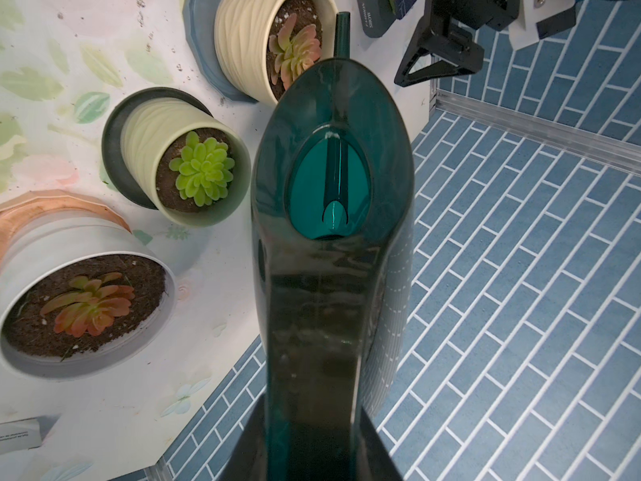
The estimated depth of the surface at 75,411 from the camera is 395 mm.
The depth offset of the surface at 569,435 relative to the surface at 148,143 is 259 mm.
Comparing the surface at 103,303 and the surface at 427,305, the more distant object is the surface at 427,305.
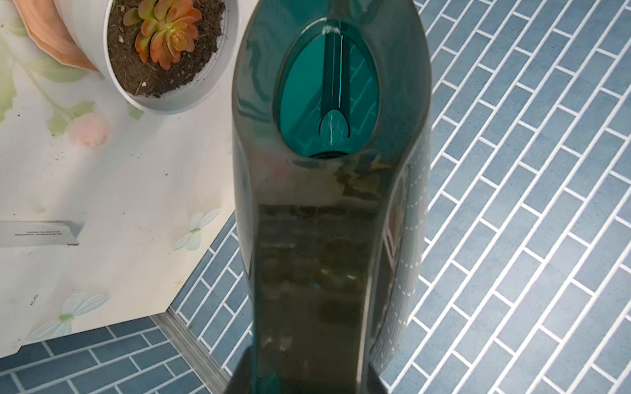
The estimated depth of the surface at 226,222 from the camera is 768 mm.
The depth offset of the surface at 534,140 relative to the surface at 124,263 is 102 mm.
Comparing the surface at 493,243 and the surface at 232,313, the more distant object is the surface at 232,313.
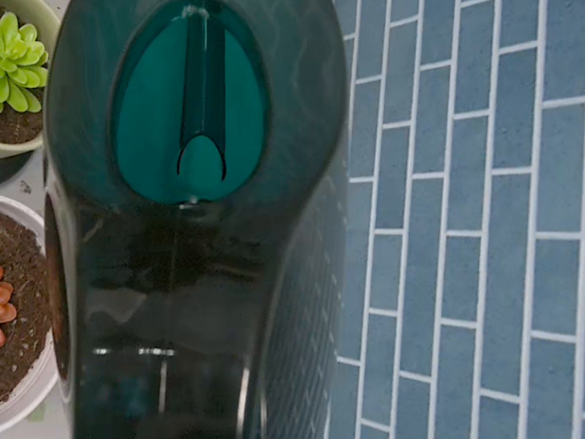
The estimated depth of the surface at 448,346 from the camera is 636 mm.
